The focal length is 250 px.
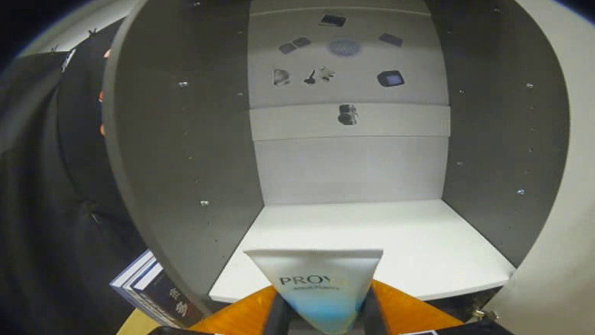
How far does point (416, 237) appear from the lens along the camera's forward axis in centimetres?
33.3

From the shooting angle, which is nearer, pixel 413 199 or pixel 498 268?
pixel 498 268

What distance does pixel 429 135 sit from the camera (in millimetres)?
430

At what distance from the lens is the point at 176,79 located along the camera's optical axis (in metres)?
0.229

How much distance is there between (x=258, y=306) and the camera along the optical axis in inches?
4.06

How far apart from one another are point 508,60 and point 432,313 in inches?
13.29

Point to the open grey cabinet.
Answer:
(172,142)

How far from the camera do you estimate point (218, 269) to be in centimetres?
28.4

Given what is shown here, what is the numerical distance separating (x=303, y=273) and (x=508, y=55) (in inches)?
14.00

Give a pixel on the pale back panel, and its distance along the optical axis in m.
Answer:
(349, 165), 0.469 m

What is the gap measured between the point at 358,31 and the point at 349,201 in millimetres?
387

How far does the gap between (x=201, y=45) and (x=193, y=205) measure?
22.5 centimetres

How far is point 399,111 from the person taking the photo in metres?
0.428

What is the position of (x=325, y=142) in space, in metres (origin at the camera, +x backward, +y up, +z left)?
(-0.461, 0.053, -0.051)

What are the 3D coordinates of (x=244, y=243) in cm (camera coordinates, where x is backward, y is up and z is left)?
(-36.2, -13.0, 8.3)

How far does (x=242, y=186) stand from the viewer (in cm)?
40.4

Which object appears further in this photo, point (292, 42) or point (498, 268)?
point (292, 42)

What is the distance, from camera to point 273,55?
432mm

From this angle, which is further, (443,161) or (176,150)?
(443,161)
